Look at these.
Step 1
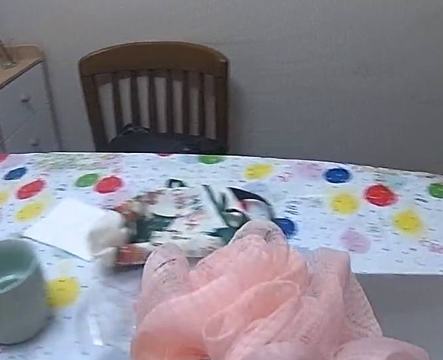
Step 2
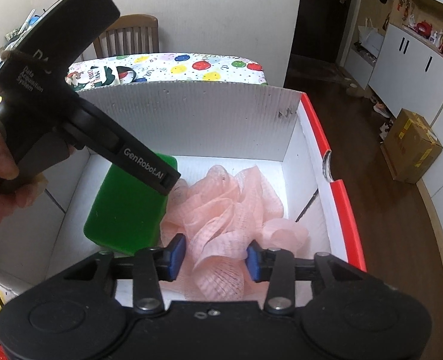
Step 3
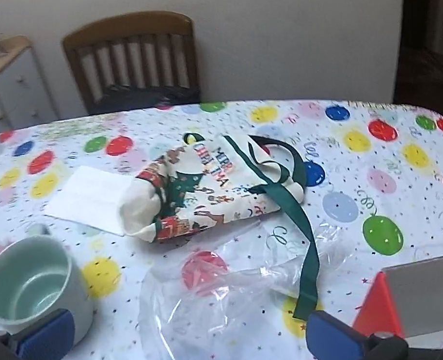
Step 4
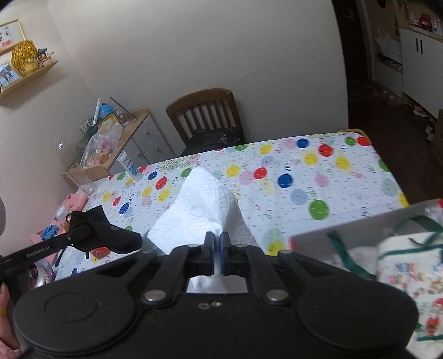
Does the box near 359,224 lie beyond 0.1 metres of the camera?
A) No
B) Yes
B) Yes
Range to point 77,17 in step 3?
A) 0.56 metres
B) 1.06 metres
B) 1.06 metres
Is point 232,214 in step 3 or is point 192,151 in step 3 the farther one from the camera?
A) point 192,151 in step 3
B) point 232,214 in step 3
A) point 192,151 in step 3
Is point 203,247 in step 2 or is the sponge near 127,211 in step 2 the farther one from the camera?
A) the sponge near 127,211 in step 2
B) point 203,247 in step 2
A) the sponge near 127,211 in step 2
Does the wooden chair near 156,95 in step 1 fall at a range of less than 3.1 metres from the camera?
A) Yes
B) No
A) Yes
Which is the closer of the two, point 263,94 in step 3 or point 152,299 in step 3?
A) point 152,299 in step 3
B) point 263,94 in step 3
A) point 152,299 in step 3
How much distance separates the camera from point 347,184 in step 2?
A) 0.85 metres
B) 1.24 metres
B) 1.24 metres
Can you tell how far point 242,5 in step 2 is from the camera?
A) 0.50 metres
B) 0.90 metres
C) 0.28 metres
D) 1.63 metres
B) 0.90 metres
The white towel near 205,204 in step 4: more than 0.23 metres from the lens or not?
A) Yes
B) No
B) No
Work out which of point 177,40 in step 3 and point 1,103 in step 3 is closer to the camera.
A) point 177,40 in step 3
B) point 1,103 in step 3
B) point 1,103 in step 3
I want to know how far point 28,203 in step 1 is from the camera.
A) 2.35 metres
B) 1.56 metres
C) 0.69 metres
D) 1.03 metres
C) 0.69 metres
